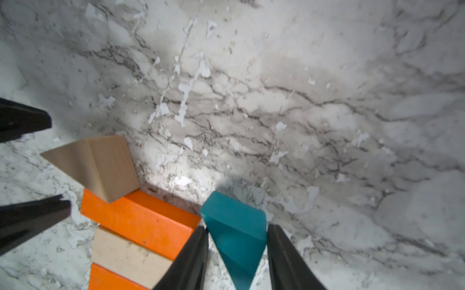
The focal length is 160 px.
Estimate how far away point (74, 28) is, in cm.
12.1
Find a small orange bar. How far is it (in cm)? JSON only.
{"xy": [139, 216], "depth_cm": 11.4}
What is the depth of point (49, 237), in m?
0.15
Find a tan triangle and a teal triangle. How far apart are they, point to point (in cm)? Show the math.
Tan triangle: at (96, 160), depth ~ 10.0 cm
Teal triangle: at (236, 222), depth ~ 8.8 cm
Gap across the image ~ 9.1 cm
Depth gap = 10.0 - 8.8 = 1.2 cm
Distance = sqrt(gap across the image**2 + depth gap**2) = sqrt(9.1**2 + 1.2**2) = 9.2 cm
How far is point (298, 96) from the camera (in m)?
0.10
